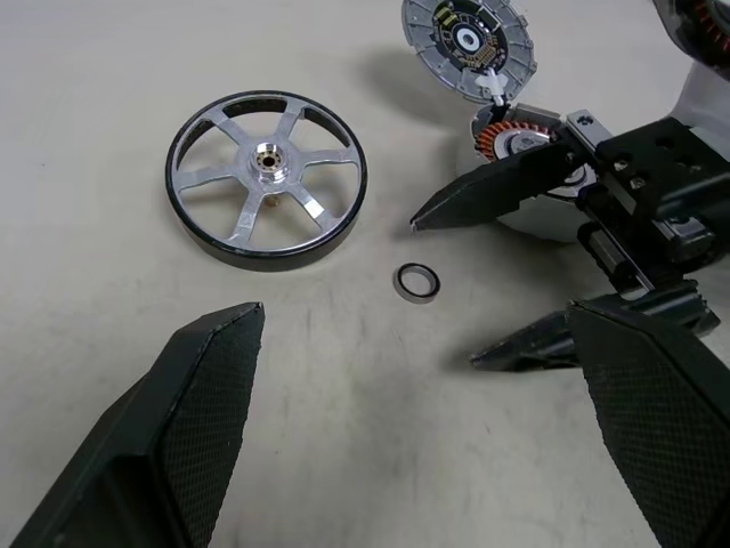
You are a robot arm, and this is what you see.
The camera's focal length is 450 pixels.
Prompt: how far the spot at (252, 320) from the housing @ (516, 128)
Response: 19.3cm

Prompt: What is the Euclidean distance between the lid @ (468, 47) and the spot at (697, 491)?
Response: 24.5cm

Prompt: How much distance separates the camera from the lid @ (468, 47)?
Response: 24.9cm

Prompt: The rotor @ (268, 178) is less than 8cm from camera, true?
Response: No

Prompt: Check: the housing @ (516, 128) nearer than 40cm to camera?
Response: Yes

